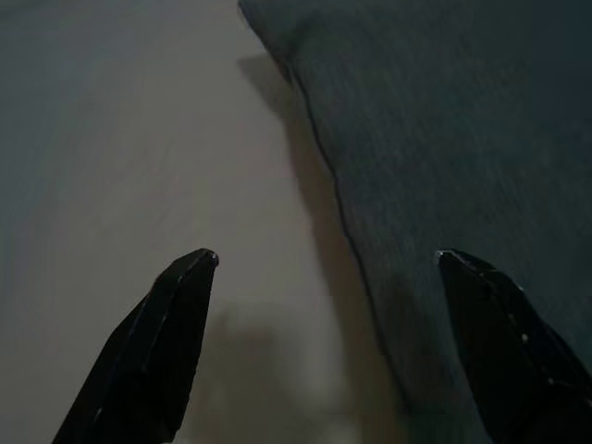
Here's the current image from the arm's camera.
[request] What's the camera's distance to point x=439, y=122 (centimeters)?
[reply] About 17.5 cm.
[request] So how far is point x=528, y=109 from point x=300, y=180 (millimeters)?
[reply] approx 165 mm
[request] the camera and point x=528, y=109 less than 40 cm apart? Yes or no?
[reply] Yes
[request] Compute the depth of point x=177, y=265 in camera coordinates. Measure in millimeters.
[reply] 97 mm.
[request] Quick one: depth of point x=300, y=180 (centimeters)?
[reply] Approximately 29.7 cm.
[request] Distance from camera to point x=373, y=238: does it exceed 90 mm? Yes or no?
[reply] Yes
